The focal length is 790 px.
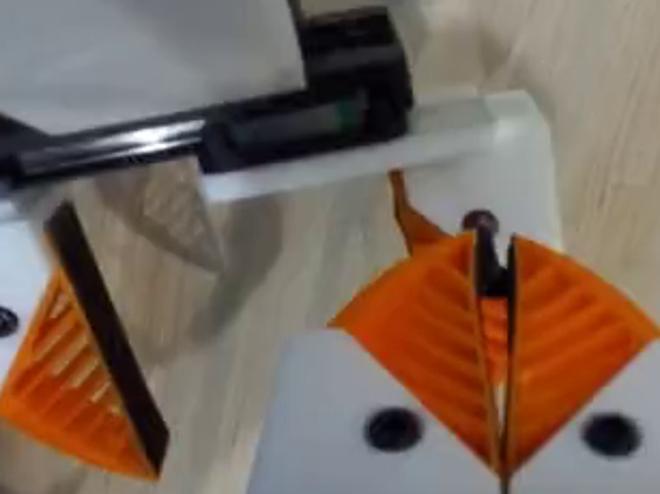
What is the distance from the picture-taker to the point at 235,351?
1.441 ft

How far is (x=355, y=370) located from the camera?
165mm

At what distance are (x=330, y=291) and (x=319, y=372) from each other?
0.850 ft

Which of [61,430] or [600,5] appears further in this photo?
[600,5]

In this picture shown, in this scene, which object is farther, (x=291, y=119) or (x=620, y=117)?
(x=620, y=117)

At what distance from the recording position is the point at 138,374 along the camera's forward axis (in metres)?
0.259

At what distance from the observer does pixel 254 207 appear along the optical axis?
406 millimetres

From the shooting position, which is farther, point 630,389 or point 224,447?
point 224,447

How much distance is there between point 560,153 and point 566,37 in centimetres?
5.9

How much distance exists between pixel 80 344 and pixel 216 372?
0.682 ft

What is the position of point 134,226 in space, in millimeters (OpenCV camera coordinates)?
(-93, -10, 411)

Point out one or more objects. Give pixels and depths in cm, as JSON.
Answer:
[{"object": "thin dark screw", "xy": [480, 224], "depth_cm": 20.9}]

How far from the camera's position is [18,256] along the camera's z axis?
21.9 centimetres

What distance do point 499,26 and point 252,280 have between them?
180 mm

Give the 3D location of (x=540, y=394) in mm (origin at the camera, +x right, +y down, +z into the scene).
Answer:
(44, 31, 160)

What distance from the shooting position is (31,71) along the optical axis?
0.145m

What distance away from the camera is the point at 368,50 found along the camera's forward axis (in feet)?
0.616

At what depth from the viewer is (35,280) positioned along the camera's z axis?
22.3 centimetres
